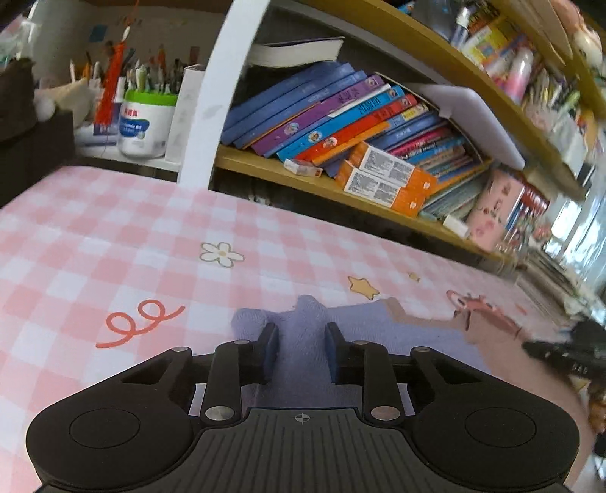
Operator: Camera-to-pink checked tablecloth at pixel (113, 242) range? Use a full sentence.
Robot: The pink checked tablecloth at pixel (113, 242) sits about 19.1 cm away.
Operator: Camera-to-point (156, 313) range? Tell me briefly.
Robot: Point (156, 313) sits about 15.8 cm away.
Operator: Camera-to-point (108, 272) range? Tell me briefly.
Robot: Point (108, 272) sits about 16.5 cm away.
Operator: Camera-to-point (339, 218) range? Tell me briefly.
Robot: Point (339, 218) sits about 44.9 cm away.
